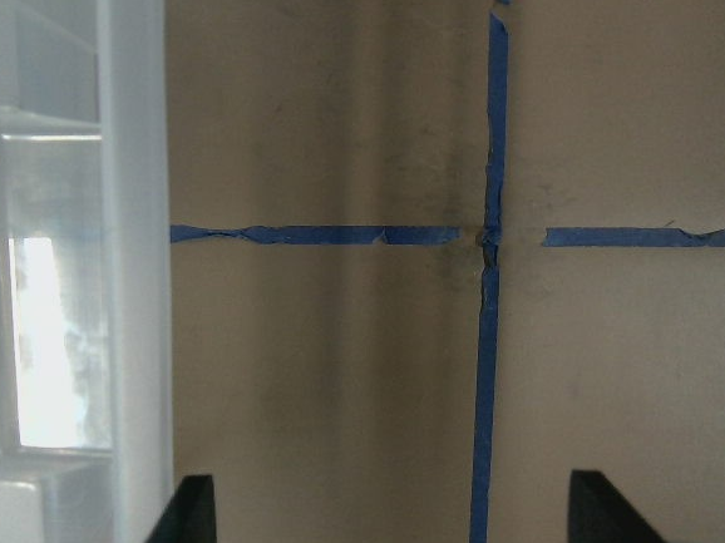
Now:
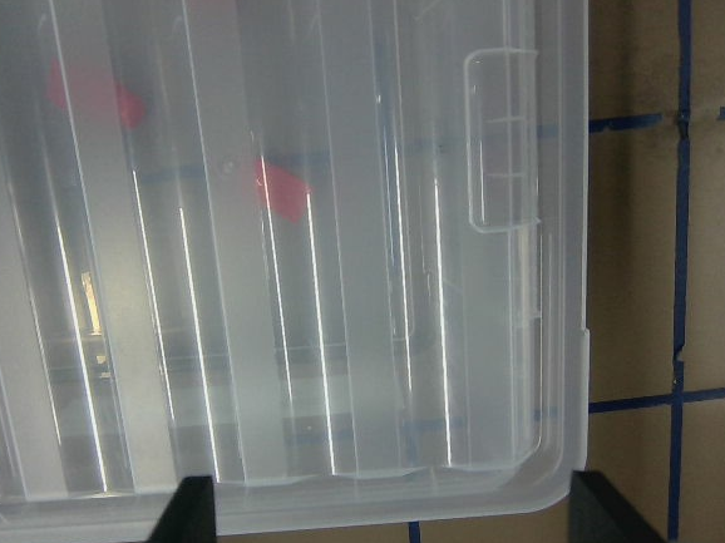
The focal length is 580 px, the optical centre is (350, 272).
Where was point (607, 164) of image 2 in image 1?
[376, 292]
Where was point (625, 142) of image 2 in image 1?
[402, 263]
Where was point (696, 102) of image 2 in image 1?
[511, 217]
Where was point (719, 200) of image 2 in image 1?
[540, 360]
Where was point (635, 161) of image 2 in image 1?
[417, 291]
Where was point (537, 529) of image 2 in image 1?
out of view
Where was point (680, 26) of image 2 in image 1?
[490, 107]
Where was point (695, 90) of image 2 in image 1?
[509, 201]
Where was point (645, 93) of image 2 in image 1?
[435, 196]
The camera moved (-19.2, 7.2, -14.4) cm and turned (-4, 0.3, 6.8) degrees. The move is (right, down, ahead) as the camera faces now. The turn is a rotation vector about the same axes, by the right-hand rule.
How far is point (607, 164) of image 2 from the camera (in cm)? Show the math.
In image 1: (376, 292)
Lens distortion: small
Without the rotation = (376, 292) rotated by (4, -0.3, -6.8) degrees = (373, 249)
Shift in x = 373 - 607 = -234 px
Pixels from centre = 373 - 350 = 23 px
Depth = (focal length · move right - pixels from centre · move ahead) / shift = (580 · (-19.2) - 23 · (-14.4)) / (-234) = (-11136 - (-331.2)) / (-234) = -10804.8 / (-234) = 46.2 cm
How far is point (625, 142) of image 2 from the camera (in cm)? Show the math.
In image 1: (402, 263)
Lens distortion: small
Without the rotation = (402, 263) rotated by (4, -0.3, -6.8) degrees = (395, 217)
Shift in x = 395 - 625 = -230 px
Pixels from centre = 395 - 350 = 45 px
Depth = (focal length · move right - pixels from centre · move ahead) / shift = (580 · (-19.2) - 45 · (-14.4)) / (-230) = (-11136 - (-648)) / (-230) = -10488 / (-230) = 45.6 cm
